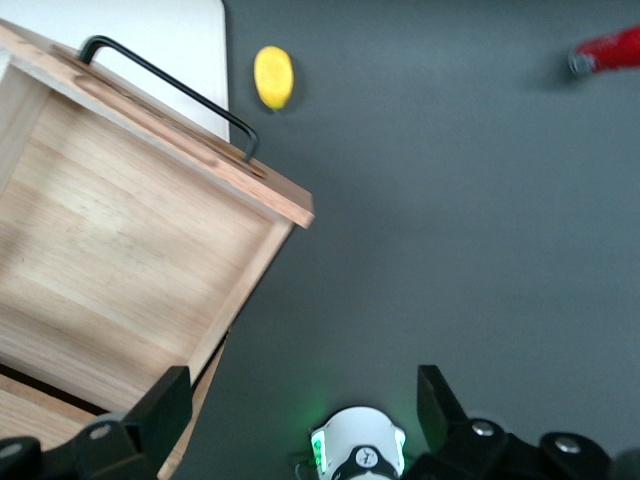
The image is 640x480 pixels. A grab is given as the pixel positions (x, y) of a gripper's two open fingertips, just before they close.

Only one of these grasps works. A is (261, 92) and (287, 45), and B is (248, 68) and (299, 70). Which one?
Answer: B

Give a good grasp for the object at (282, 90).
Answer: [[250, 80], [298, 78]]

